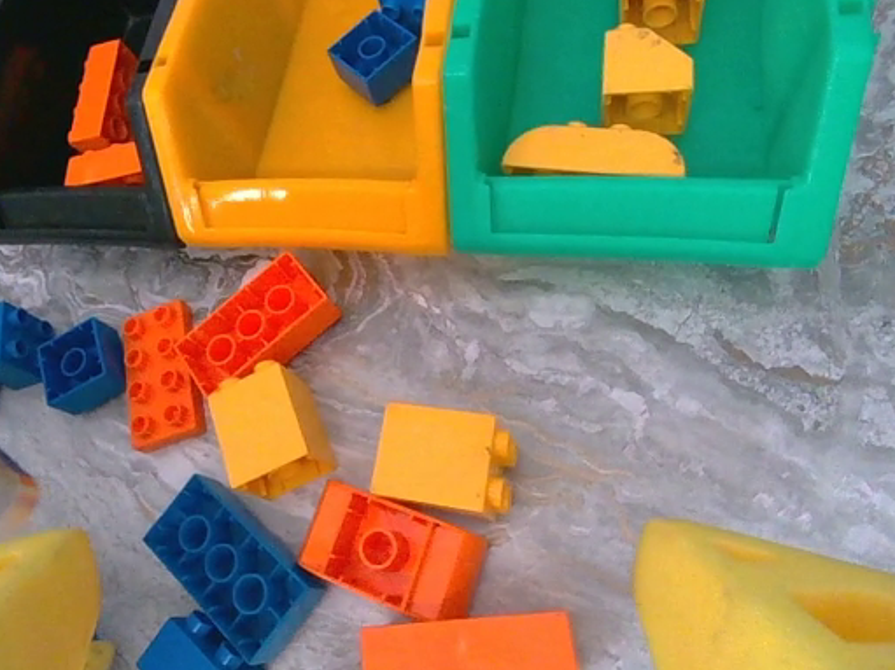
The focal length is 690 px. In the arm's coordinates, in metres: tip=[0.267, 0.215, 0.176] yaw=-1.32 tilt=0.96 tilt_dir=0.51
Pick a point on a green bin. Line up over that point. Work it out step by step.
Green bin: at (617, 212)
Where the gripper would land: (527, 608)
Gap right in the image ≈ 0.050 m
Gap up in the image ≈ 0.119 m
Image right, in the arm's axes = (cos(yaw), sin(yaw)) = (cos(-1.32), sin(-1.32)) = (0.248, -0.969)
Image up, in the arm's axes = (-sin(yaw), cos(yaw)) = (0.969, 0.248)
Move = gap right × image right + gap up × image up = 0.050 × (0.248, -0.969) + 0.119 × (0.969, 0.248) = (0.128, -0.019) m
New position = tip + move = (0.267, 0.215) + (0.128, -0.019) = (0.395, 0.196) m
Length of the move = √(0.128² + (-0.019)²) = 0.129 m
Already lined up (within 0.02 m)? 0.129 ≥ 0.02, so no
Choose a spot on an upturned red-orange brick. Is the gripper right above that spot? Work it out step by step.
Upturned red-orange brick: at (391, 550)
Where the gripper would land: (527, 608)
Gap right in the image ≈ -0.043 m
Gap up in the image ≈ 0.020 m
Image right, in the arm's axes = (cos(yaw), sin(yaw)) = (cos(-1.32), sin(-1.32)) = (0.248, -0.969)
Image up, in the arm's axes = (-sin(yaw), cos(yaw)) = (0.969, 0.248)
Move = gap right × image right + gap up × image up = -0.043 × (0.248, -0.969) + 0.020 × (0.969, 0.248) = (0.009, 0.047) m
New position = tip + move = (0.267, 0.215) + (0.009, 0.047) = (0.276, 0.262) m
Length of the move = √(0.009² + 0.047²) = 0.048 m
Lined up (within 0.02 m)? 0.048 ≥ 0.02, so no
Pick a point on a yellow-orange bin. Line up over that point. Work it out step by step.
Yellow-orange bin: at (321, 212)
Where the gripper would land: (527, 608)
Gap right in the image ≈ -0.056 m
Gap up in the image ≈ 0.143 m
Image right, in the arm's axes = (cos(yaw), sin(yaw)) = (cos(-1.32), sin(-1.32)) = (0.248, -0.969)
Image up, in the arm's axes = (-sin(yaw), cos(yaw)) = (0.969, 0.248)
Move = gap right × image right + gap up × image up = -0.056 × (0.248, -0.969) + 0.143 × (0.969, 0.248) = (0.125, 0.090) m
New position = tip + move = (0.267, 0.215) + (0.125, 0.090) = (0.392, 0.305) m
Length of the move = √(0.125² + 0.090²) = 0.154 m
Already lined up (within 0.02 m)? 0.154 ≥ 0.02, so no
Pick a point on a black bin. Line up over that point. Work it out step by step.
Black bin: at (58, 212)
Where the gripper would land: (527, 608)
Gap right in the image ≈ -0.191 m
Gap up in the image ≈ 0.175 m
Image right, in the arm's axes = (cos(yaw), sin(yaw)) = (cos(-1.32), sin(-1.32)) = (0.248, -0.969)
Image up, in the arm's axes = (-sin(yaw), cos(yaw)) = (0.969, 0.248)
Move = gap right × image right + gap up × image up = -0.191 × (0.248, -0.969) + 0.175 × (0.969, 0.248) = (0.122, 0.228) m
New position = tip + move = (0.267, 0.215) + (0.122, 0.228) = (0.389, 0.443) m
Length of the move = √(0.122² + 0.228²) = 0.259 m
Already lined up (within 0.02 m)? 0.259 ≥ 0.02, so no
